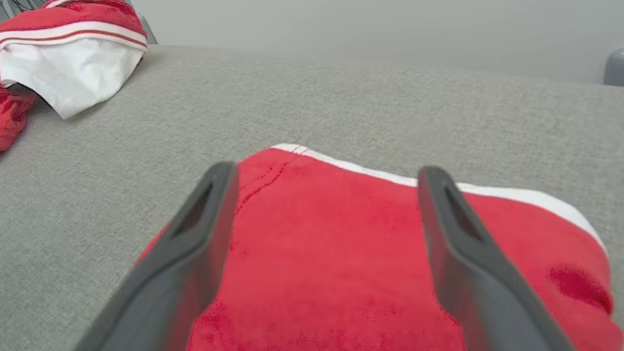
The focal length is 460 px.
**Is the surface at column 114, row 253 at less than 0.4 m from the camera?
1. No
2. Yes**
2. Yes

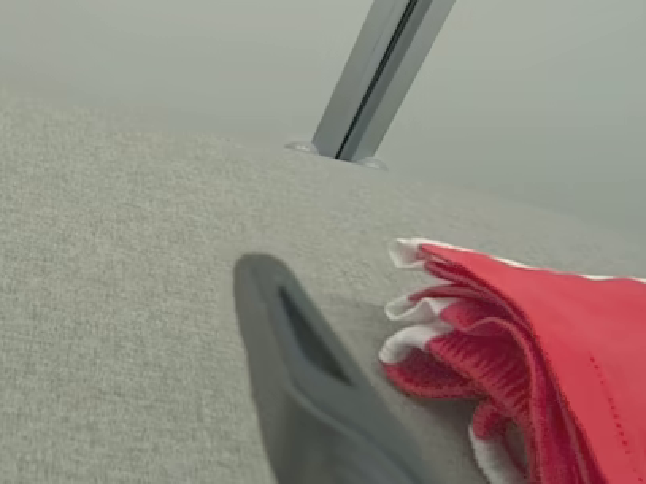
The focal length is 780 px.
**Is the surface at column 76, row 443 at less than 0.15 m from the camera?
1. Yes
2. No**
2. No

